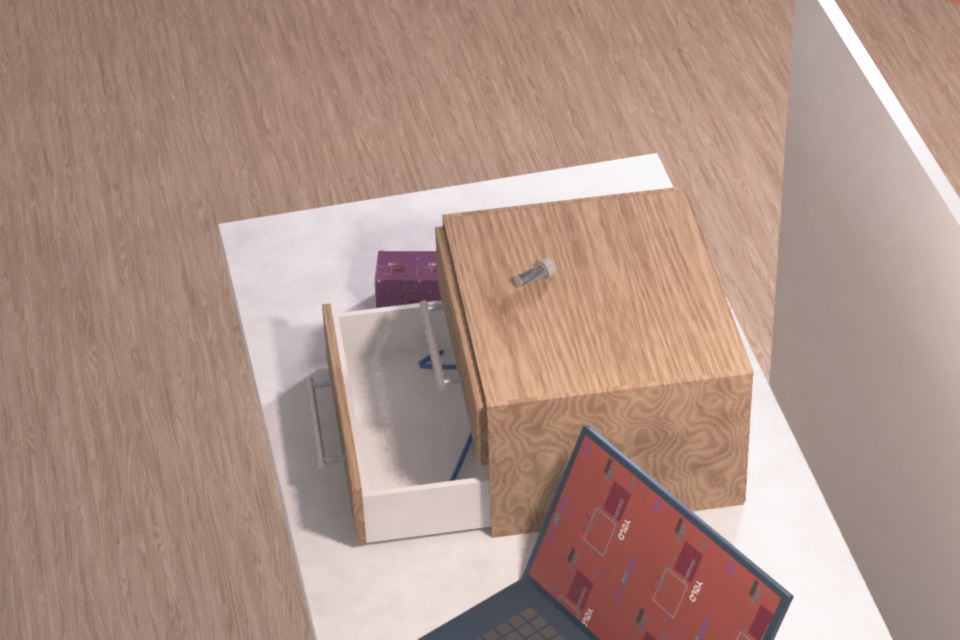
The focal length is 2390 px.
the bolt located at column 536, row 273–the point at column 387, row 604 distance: 0.45 metres
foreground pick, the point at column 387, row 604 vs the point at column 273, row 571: The point at column 387, row 604
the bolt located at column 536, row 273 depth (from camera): 2.99 metres
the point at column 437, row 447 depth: 3.08 metres
